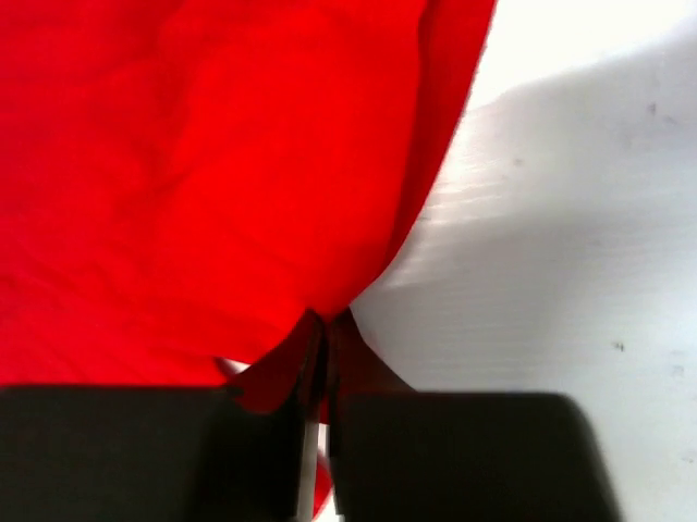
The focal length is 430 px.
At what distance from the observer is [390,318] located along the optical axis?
0.474ft

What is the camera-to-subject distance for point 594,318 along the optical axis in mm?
123

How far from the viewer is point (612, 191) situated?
11.0 cm

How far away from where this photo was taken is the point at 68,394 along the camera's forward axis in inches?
1.33

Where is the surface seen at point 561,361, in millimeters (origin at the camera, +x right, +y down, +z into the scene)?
(66, 29, 131)

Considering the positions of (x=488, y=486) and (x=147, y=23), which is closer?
(x=488, y=486)

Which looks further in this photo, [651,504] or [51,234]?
[51,234]

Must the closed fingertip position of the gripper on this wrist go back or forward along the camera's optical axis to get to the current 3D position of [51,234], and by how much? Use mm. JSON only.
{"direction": "forward", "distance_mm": 30}

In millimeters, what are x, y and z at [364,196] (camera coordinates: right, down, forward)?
(5, -22, 129)

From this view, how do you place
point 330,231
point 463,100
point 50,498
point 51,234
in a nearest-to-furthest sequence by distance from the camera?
point 50,498, point 463,100, point 330,231, point 51,234

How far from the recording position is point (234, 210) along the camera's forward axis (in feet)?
0.48

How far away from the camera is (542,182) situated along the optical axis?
0.376ft

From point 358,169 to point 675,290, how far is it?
9.3 centimetres

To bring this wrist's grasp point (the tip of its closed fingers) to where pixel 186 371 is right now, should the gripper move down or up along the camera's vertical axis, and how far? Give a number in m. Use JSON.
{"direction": "down", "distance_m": 0.028}

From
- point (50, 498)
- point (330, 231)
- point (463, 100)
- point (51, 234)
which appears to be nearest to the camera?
point (50, 498)

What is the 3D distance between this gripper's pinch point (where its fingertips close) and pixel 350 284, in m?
0.01

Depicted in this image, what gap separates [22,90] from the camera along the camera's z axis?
0.513ft

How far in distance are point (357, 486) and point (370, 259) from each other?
0.11 m

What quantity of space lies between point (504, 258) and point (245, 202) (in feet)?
0.28

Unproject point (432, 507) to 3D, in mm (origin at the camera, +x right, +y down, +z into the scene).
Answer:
(6, 16, 29)

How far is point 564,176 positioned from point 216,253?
0.380 ft

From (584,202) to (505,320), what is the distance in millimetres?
41

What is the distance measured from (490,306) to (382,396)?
10.6cm

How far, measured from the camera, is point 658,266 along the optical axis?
11.3cm

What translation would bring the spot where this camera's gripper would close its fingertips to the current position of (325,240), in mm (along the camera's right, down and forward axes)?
(-1, -25, -11)

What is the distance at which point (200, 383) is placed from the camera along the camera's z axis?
18.2 centimetres

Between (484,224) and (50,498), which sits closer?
(50,498)
